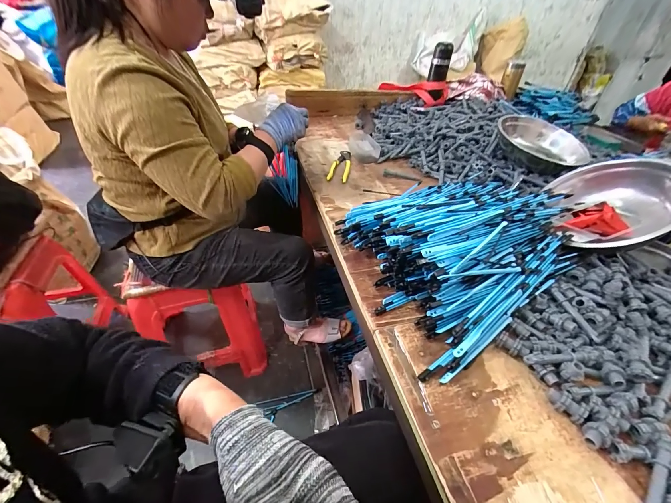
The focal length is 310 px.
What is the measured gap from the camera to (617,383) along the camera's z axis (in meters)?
0.365

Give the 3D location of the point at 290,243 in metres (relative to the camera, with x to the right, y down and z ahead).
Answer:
(-0.118, -0.020, 0.802)

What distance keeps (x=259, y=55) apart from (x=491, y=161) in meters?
1.862

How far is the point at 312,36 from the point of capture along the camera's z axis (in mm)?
2128

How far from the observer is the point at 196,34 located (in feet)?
1.956

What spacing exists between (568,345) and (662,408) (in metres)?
0.101

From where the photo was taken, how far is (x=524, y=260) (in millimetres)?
480

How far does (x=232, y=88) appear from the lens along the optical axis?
2101 millimetres

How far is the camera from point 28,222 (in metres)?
0.859

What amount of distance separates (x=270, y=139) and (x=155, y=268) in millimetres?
405

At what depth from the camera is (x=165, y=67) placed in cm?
55.5

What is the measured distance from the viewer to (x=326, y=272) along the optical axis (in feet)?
4.926

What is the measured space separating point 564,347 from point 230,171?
600 mm

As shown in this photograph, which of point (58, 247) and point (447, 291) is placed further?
point (58, 247)

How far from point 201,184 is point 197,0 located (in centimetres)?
31.5

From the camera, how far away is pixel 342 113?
118.6 centimetres

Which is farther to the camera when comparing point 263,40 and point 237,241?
point 263,40

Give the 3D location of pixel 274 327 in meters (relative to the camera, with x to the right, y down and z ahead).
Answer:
(-0.265, 0.331, 1.340)

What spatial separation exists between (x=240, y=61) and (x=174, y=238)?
5.975 feet

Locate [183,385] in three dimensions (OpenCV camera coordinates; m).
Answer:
(-0.134, 0.118, 0.272)

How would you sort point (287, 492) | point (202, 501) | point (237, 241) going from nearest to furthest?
1. point (287, 492)
2. point (202, 501)
3. point (237, 241)

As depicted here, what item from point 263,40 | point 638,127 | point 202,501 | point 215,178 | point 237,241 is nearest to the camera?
point 202,501

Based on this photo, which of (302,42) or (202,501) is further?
(302,42)
